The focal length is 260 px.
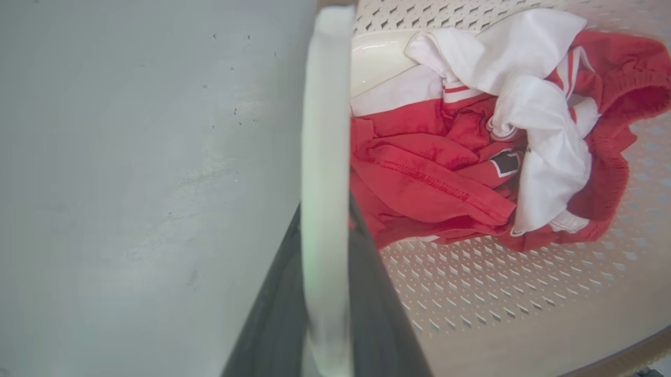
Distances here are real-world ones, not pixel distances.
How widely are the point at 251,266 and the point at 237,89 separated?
0.184 meters

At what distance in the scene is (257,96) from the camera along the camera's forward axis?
234 millimetres

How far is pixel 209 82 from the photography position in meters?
0.226

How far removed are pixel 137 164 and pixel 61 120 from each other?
7.2 centimetres

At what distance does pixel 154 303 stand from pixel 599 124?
1.542 ft

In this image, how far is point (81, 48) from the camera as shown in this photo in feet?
0.661

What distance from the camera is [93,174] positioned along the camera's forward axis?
233mm

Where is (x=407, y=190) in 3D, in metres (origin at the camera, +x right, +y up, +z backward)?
(0.060, -0.007, -0.211)

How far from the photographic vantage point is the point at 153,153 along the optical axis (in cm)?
23.6

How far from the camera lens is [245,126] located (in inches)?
9.49

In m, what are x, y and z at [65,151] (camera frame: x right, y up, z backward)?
(-0.246, 0.028, -0.223)

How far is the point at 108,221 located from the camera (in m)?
0.248

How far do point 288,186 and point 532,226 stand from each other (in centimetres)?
21.9

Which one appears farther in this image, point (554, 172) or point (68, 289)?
point (68, 289)

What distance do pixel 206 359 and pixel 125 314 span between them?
0.108 meters

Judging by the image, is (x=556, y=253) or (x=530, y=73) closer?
(x=530, y=73)

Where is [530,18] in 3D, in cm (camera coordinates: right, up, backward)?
(14.8, 12.3, -18.4)

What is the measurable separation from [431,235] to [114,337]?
0.371 meters

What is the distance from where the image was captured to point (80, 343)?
0.277 metres

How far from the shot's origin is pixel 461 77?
0.210 metres
